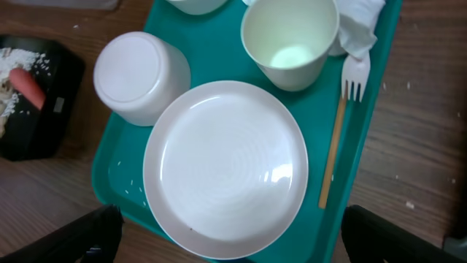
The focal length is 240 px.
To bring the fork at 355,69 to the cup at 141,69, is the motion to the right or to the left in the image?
Left
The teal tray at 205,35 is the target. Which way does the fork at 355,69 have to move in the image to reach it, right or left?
Left
